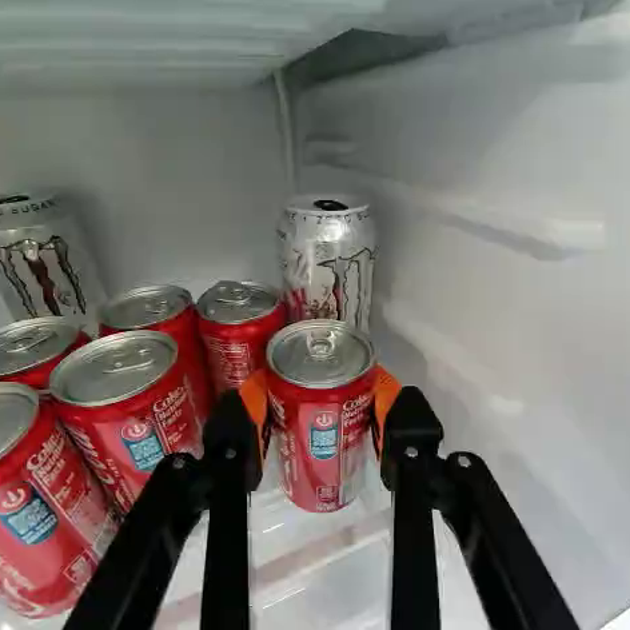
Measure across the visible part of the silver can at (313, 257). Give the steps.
True span ≈ 6.0 cm
Edges: (279, 254), (373, 264)
Apparent span = √((373 - 279)² + (264 - 254)²) = 95 px
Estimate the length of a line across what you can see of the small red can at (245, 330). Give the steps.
True span ≈ 4.8 cm
Edges: (205, 341), (284, 321)
Apparent span = √((284 - 205)² + (341 - 321)²) = 81 px
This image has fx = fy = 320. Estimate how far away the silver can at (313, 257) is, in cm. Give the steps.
Distance from the camera = focal length × true span / apparent span = 320 × 6.0 / 95 = 20.2 cm
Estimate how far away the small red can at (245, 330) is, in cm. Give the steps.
Distance from the camera = focal length × true span / apparent span = 320 × 4.8 / 81 = 19.0 cm
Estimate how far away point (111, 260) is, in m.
0.301
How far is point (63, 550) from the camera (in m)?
0.136
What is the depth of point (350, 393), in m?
0.138
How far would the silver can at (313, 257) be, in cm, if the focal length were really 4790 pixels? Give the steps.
Distance from the camera = focal length × true span / apparent span = 4790 × 6.0 / 95 = 302.5 cm
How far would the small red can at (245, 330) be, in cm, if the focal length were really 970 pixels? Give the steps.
Distance from the camera = focal length × true span / apparent span = 970 × 4.8 / 81 = 57.5 cm
